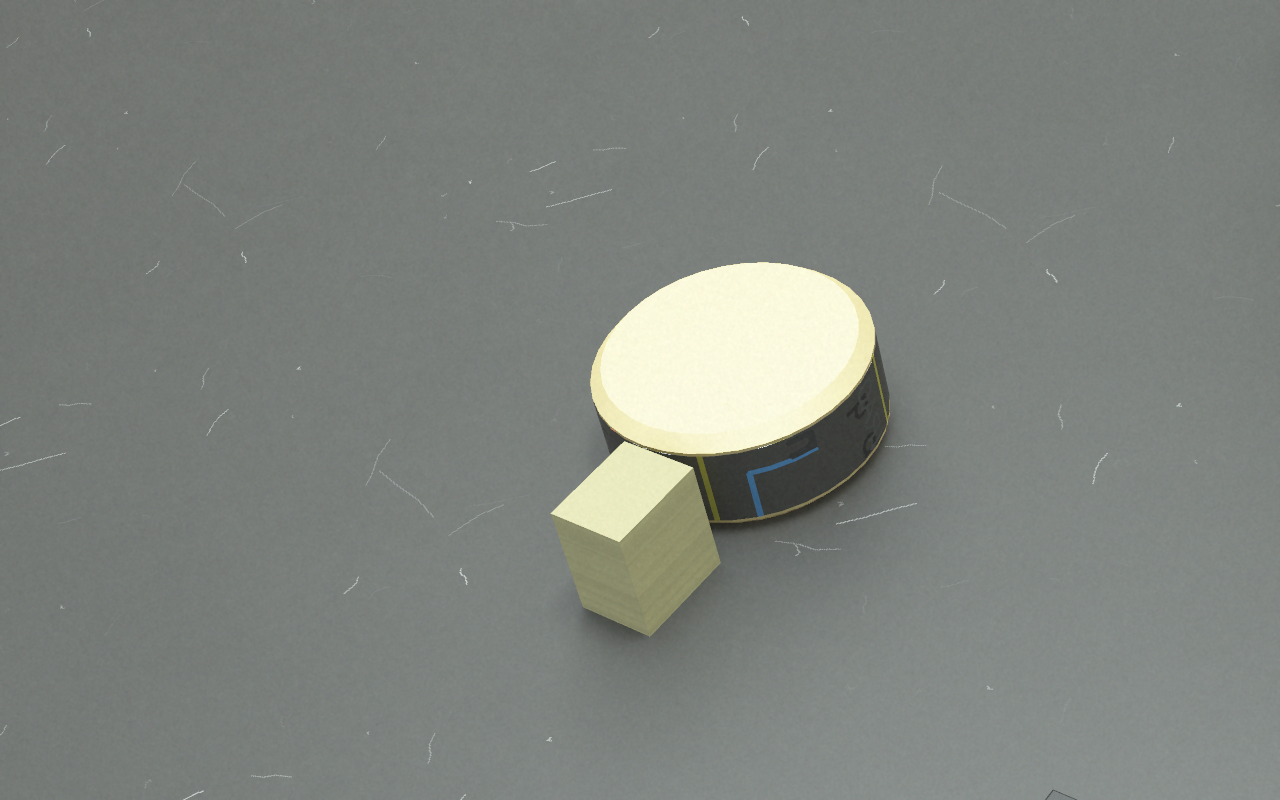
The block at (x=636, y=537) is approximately 49 millimeters in width.
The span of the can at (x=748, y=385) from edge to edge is 83 millimeters.
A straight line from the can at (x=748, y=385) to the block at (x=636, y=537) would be 63 millimeters long.
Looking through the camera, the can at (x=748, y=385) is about 722 millimeters away.
